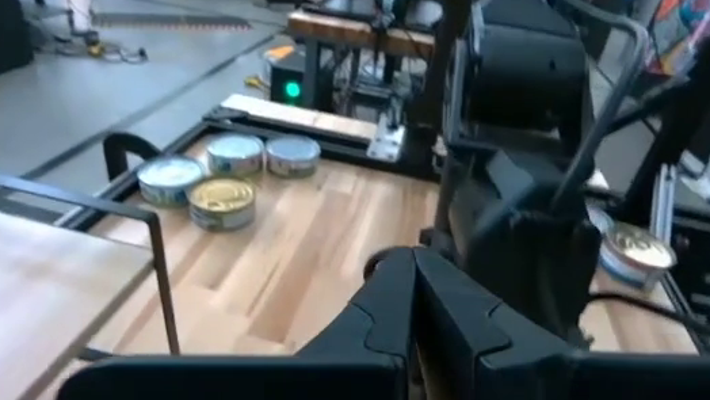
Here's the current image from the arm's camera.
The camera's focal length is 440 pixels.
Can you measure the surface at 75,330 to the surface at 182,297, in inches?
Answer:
The distance is about 8.7 inches.
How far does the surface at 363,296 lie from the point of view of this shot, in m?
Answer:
The depth is 0.077 meters.
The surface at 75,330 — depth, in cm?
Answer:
Maybe 25.2 centimeters.
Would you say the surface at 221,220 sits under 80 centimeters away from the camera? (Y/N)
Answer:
Y.
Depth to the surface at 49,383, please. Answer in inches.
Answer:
9.2 inches.
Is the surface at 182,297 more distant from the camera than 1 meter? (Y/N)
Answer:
N.
